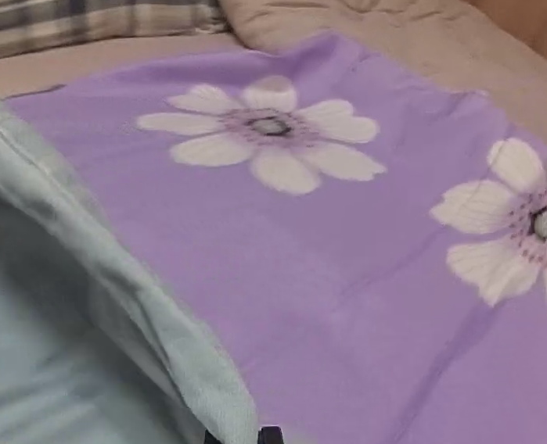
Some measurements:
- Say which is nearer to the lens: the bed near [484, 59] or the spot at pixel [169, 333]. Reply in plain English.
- The nearer to the camera, of the bed near [484, 59] and the spot at pixel [169, 333], is the spot at pixel [169, 333].
